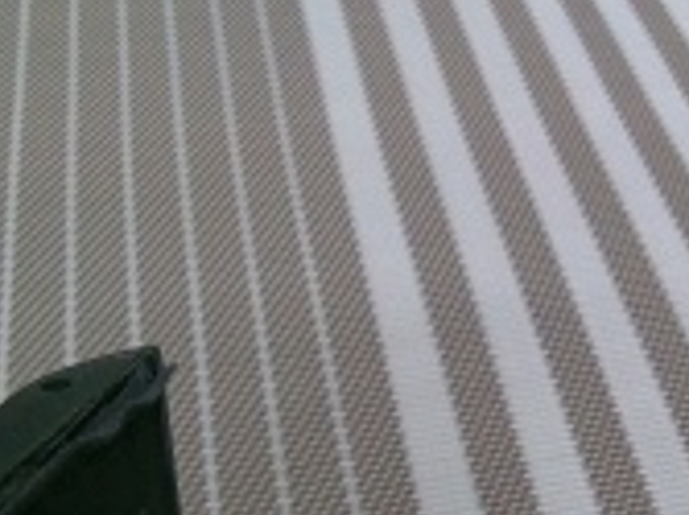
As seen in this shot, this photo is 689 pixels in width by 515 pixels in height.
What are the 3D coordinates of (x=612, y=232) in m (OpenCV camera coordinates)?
(0.066, -0.006, 0.215)

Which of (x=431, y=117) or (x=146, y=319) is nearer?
(x=146, y=319)

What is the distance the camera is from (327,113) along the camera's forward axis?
24.6 centimetres

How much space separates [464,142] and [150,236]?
8.2 centimetres

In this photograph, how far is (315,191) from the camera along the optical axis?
22.6cm

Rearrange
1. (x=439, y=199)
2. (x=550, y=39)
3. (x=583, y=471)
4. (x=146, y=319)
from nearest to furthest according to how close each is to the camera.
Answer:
(x=583, y=471)
(x=146, y=319)
(x=439, y=199)
(x=550, y=39)

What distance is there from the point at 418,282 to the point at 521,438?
4.6 cm

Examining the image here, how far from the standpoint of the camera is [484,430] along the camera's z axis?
18.0cm

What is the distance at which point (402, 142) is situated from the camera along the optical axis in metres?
0.238

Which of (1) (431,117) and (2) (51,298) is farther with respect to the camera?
(1) (431,117)

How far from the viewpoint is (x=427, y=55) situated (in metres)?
0.262

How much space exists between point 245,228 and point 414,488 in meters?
0.078

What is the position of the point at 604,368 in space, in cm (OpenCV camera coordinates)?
(5.6, 2.4, 18.8)

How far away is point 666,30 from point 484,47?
59 mm

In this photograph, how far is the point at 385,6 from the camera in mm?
278

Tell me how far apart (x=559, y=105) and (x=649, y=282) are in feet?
0.216

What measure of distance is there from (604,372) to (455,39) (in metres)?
0.122

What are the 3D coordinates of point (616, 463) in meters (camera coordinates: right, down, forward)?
(0.055, 0.042, 0.173)

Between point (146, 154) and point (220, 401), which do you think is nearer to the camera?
point (220, 401)

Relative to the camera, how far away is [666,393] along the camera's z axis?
18.3 centimetres

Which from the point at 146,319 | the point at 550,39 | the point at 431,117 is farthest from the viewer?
the point at 550,39

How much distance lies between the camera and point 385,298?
0.203 meters

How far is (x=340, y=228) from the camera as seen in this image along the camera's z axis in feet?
0.714
